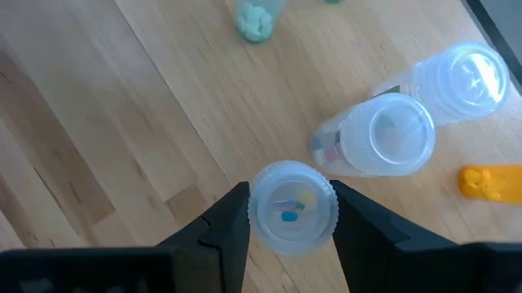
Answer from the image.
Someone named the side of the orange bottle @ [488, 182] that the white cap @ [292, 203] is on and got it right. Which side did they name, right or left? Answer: Left.
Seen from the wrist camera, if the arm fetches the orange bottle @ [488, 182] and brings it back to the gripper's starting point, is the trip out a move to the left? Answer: No.
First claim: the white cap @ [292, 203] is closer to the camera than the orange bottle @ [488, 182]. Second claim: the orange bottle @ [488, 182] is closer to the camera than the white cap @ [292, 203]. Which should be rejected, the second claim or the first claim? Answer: The second claim.
